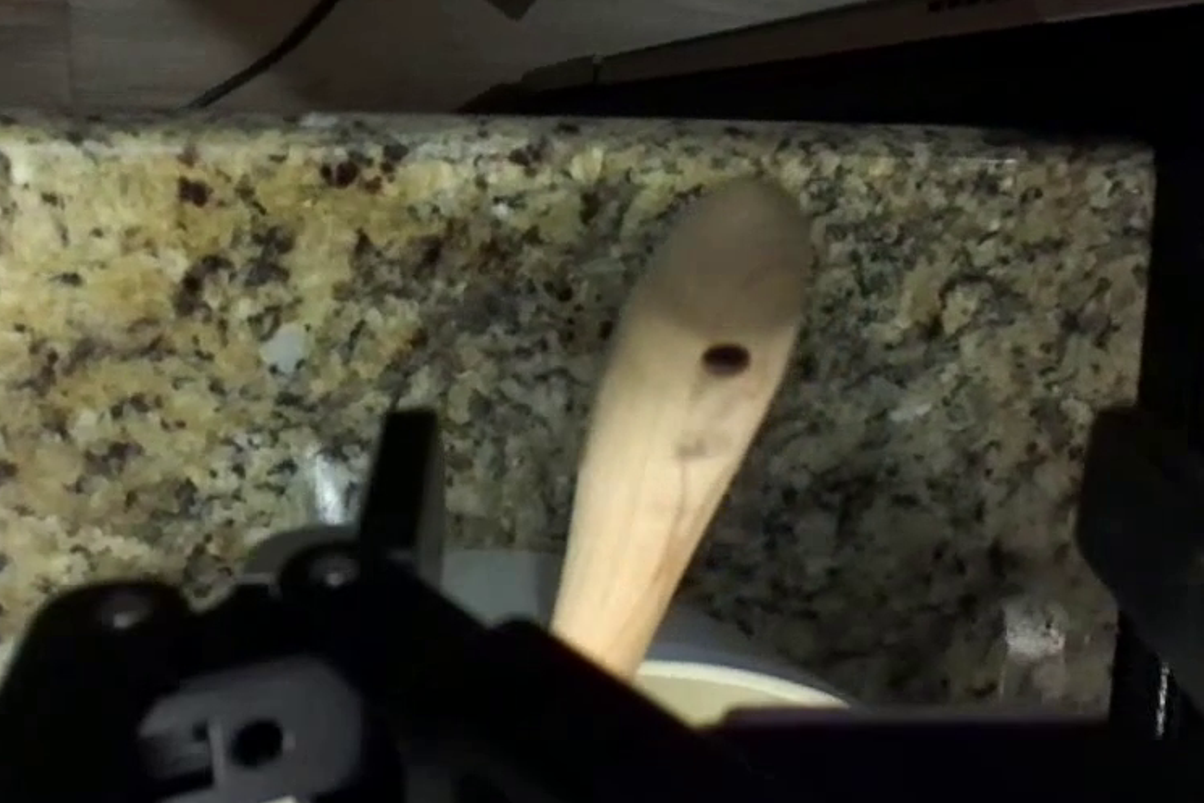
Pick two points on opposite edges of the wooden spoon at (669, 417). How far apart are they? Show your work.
Real size ~ 2.1 cm
Edge pixels: (600, 385), (744, 452)
Apparent size = sqrt((744 - 600)**2 + (452 - 385)**2) = 159 px
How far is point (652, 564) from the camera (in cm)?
17.4
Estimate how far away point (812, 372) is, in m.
0.346
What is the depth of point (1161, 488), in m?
0.139
